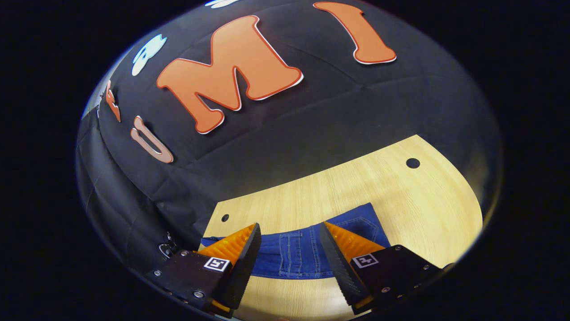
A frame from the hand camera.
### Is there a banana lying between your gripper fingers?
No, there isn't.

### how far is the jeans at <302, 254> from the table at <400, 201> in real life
approximately 29.2 centimetres

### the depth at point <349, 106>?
approximately 33.4 centimetres

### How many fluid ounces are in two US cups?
Two US cups contain 16 US fluid ounces.

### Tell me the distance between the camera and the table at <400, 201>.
approximately 27.0 centimetres

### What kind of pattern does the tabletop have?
A light wood grain.

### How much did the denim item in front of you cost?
I can't tell its price from the photo.

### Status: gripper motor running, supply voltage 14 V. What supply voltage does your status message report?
The reported supply voltage is 14 V.

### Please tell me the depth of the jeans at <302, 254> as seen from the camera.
approximately 25.0 centimetres

